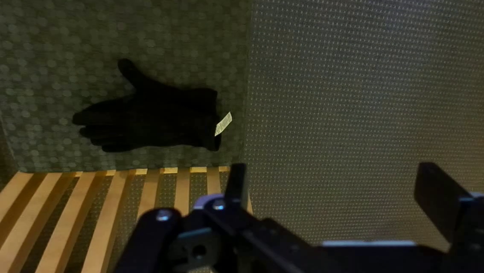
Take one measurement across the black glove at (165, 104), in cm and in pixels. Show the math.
Real size: about 22.6 cm
Edge pixels: (89, 106), (216, 104)
Size in the image = sqrt((216 - 89)^2 + (106 - 104)^2) = 127 px
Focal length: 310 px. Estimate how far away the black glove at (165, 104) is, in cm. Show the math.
Distance from the camera = focal length * real size / size in the image = 310 * 22.6 / 127 = 55.2 cm
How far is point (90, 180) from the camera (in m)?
0.632
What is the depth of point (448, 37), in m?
1.447
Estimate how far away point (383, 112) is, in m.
1.551
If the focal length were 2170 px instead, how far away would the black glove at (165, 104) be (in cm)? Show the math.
Distance from the camera = focal length * real size / size in the image = 2170 * 22.6 / 127 = 386.2 cm
